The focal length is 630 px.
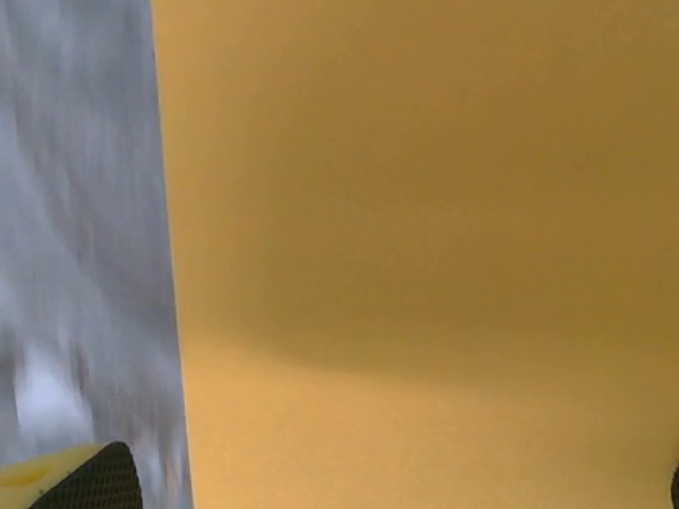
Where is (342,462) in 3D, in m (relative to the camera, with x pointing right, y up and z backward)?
(0.001, -0.037, -0.114)

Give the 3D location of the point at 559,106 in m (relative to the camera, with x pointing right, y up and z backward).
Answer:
(0.031, 0.021, -0.085)

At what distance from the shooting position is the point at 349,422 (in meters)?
0.11

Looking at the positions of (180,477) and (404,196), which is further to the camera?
(180,477)

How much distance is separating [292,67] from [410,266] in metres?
0.04

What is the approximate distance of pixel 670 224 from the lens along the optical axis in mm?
83

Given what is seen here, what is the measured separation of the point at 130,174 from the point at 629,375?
0.09 metres

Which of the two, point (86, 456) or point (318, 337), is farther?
point (318, 337)

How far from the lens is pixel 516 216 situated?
0.09 meters

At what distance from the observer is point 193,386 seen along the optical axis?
0.407ft

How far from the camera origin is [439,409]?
0.10m

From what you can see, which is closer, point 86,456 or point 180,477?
point 86,456

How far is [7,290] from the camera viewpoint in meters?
0.14

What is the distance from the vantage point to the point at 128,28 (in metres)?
0.11

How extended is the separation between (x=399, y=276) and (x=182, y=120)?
0.154 ft

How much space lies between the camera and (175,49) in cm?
11.0

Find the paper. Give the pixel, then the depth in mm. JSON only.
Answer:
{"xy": [533, 162], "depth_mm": 89}
